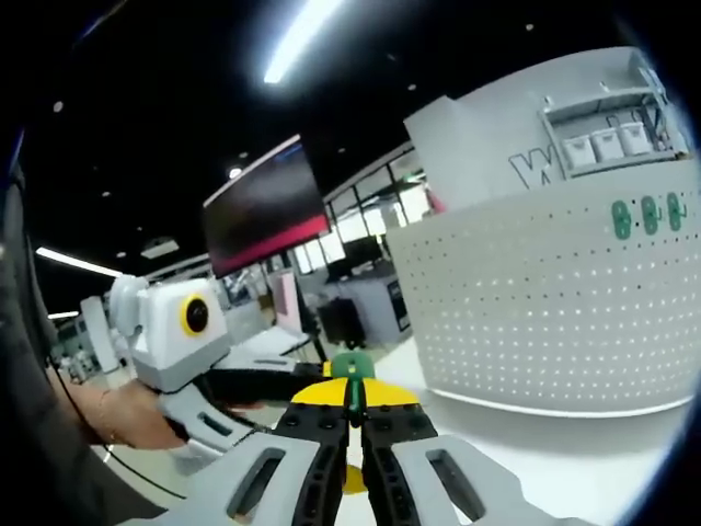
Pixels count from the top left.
Along the camera's viewing axis, how much farther is point (159, 252) than point (208, 297)? Use m. Roughly is fine.
3.69 metres
Give the depth of point (279, 112) relative to the camera. Use m. Roughly is fine.
1.91 metres
Between point (461, 298) and point (279, 112), what's the distance? Use m. Roughly is fine.
2.50 metres
Find the distance between point (200, 326) and the camera. Use m. Roughly is fine.
0.13 metres
